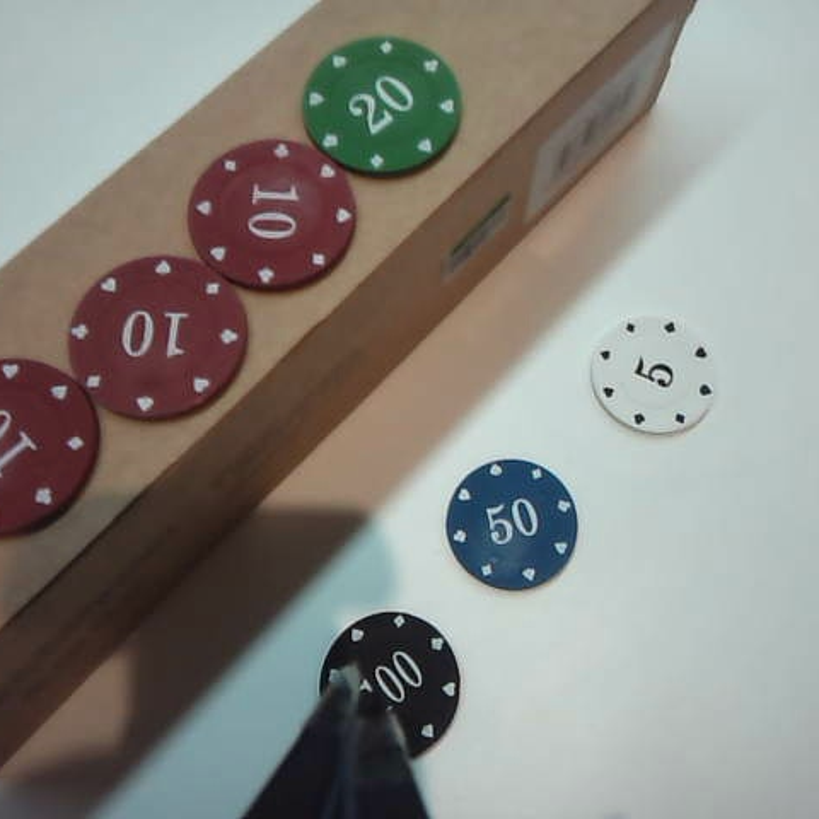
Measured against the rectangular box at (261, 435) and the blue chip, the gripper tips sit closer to the rectangular box.
